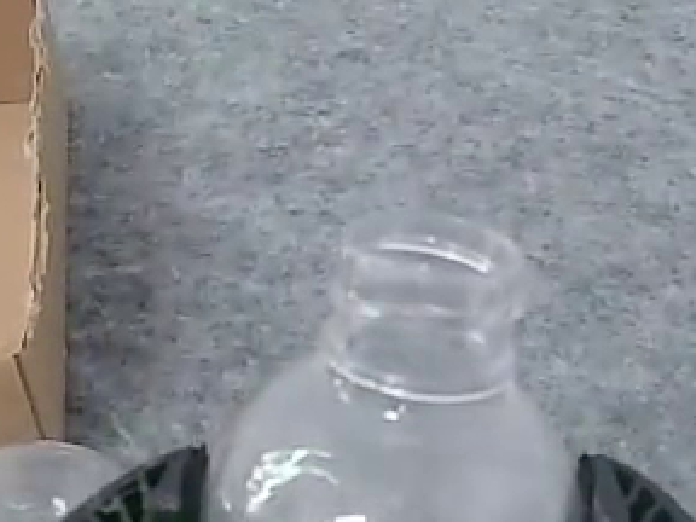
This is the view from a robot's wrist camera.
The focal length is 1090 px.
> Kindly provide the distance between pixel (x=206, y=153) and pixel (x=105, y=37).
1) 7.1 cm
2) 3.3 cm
1)
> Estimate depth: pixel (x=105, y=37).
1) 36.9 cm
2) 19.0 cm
1)
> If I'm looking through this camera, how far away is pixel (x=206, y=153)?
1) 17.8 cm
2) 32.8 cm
2)
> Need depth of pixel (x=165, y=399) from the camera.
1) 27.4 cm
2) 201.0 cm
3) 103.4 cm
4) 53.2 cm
1)
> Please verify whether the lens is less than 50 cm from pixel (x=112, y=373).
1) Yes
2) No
1)
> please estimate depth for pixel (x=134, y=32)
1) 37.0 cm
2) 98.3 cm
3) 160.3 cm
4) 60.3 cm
1)
